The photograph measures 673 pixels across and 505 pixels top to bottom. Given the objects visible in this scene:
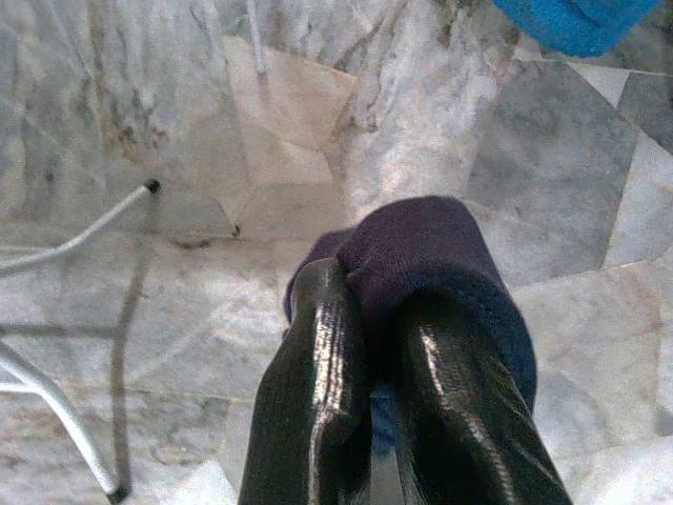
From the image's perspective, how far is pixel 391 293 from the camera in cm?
6.9

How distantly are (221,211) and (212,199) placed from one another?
3.3 cm

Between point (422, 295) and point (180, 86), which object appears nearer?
point (422, 295)

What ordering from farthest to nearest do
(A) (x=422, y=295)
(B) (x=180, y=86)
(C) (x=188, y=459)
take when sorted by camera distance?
(B) (x=180, y=86) > (C) (x=188, y=459) > (A) (x=422, y=295)

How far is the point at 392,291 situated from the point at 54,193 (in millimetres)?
1006

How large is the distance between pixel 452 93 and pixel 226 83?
18.98 inches

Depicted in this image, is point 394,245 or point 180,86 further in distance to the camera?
point 180,86

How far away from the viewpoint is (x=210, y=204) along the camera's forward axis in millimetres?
852

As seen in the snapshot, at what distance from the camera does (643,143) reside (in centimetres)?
85.9

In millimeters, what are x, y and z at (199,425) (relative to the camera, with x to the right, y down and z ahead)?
(-253, 312, 763)

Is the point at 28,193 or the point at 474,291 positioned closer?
the point at 474,291

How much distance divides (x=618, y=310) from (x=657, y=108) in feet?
1.422

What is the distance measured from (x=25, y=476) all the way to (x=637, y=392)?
3.643 ft

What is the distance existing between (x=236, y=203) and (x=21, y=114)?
519mm

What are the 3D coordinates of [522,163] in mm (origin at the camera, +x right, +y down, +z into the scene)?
(369, -179, 857)

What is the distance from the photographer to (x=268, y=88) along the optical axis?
0.907 meters

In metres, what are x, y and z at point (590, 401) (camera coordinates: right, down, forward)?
(0.459, 0.273, 0.773)

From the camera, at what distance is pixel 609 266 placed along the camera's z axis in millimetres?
813

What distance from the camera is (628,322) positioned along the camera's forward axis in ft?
2.610

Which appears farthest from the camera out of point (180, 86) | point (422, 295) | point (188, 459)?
point (180, 86)

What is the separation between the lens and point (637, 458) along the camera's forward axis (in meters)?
0.755

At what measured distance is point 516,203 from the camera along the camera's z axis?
83.9 cm

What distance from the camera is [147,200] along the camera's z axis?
85.8 centimetres
